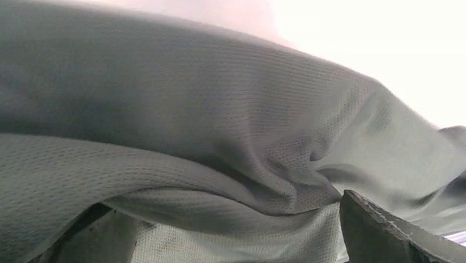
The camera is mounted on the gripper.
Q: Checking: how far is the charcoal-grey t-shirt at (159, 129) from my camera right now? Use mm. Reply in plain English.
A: I'd estimate 120mm.
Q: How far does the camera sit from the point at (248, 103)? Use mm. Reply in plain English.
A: It's 123mm away.
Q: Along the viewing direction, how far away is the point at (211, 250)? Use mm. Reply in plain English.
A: That's 164mm.
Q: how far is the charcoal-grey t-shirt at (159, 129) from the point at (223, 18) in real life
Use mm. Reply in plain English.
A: My estimate is 45mm.
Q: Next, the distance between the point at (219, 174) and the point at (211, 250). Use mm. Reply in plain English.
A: I get 56mm.
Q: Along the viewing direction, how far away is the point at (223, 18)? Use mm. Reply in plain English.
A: Estimated at 101mm.
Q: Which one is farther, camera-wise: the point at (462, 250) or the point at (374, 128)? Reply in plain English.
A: Looks like the point at (374, 128).
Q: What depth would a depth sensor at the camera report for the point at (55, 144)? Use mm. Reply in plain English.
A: Roughly 91mm.
